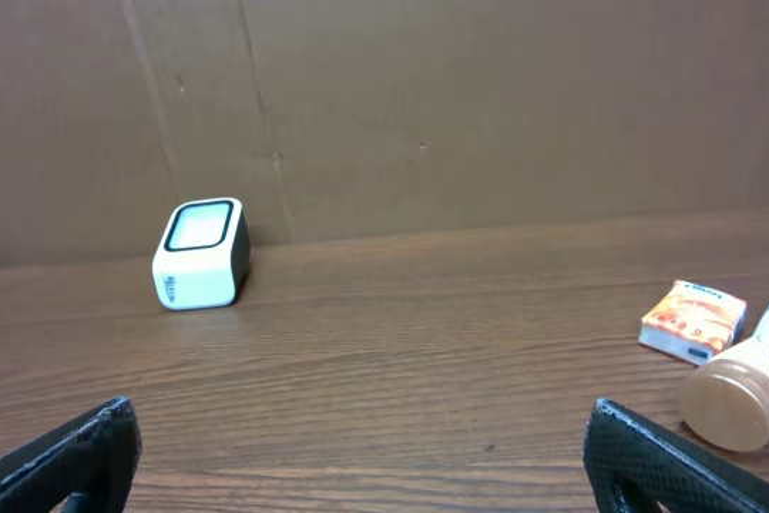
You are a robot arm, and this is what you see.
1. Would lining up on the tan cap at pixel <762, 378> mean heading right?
yes
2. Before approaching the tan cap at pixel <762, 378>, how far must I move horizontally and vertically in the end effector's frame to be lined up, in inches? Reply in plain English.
Aligning the claw with the tan cap at pixel <762, 378> in the gripper's own frame takes 9.1 inches right and 4.1 inches down.
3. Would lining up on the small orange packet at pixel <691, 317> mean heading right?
yes
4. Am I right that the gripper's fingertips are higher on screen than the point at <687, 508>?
Yes.
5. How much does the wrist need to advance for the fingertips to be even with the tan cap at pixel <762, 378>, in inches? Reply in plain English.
Moving straight along its axis, the tool tip reaches the level of the tan cap at pixel <762, 378> after 5.5 inches.
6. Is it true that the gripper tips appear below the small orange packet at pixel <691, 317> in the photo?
Yes.
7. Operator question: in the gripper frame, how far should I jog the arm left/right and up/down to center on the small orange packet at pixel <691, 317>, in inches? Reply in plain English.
The in-plane displacement from the gripper axis to the small orange packet at pixel <691, 317> amounts to 10.0 inches right and 4.7 inches down.
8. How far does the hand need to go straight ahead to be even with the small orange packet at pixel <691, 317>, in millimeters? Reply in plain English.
Ignoring sideways offset, the small orange packet at pixel <691, 317> is ahead of the fingertips along the tool axis by 232 millimeters.
